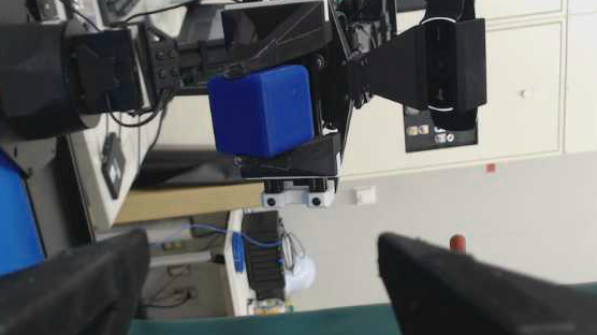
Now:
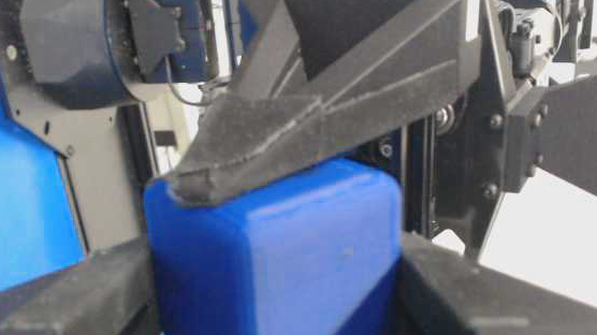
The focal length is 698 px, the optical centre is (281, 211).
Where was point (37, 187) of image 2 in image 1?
[8, 199]
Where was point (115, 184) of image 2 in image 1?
[56, 205]
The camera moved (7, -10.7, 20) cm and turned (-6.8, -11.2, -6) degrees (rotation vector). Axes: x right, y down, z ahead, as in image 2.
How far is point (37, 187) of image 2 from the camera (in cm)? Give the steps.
In image 1: (8, 199)
Lens distortion: small
With the camera's turn undone = (8, 199) rotated by (6.8, 11.2, 6) degrees = (161, 98)
Disparity in x = 161 − 37 = 124 px
Pixels from centre = 161 − 281 = -120 px
Depth = (focal length × move right − pixels from centre × move ahead) / disparity = (698 × 7 − (-120) × 20) / 124 = (4886 − (-2400)) / 124 = 7286 / 124 = 58.8 cm
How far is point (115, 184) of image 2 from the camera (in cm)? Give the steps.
In image 1: (56, 205)
Lens distortion: small
With the camera's turn undone = (56, 205) rotated by (6.8, 11.2, 6) degrees = (204, 108)
Disparity in x = 204 − 115 = 89 px
Pixels from centre = 204 − 281 = -77 px
Depth = (focal length × move right − pixels from centre × move ahead) / disparity = (698 × 7 − (-77) × 20) / 89 = (4886 − (-1540)) / 89 = 6426 / 89 = 72.2 cm
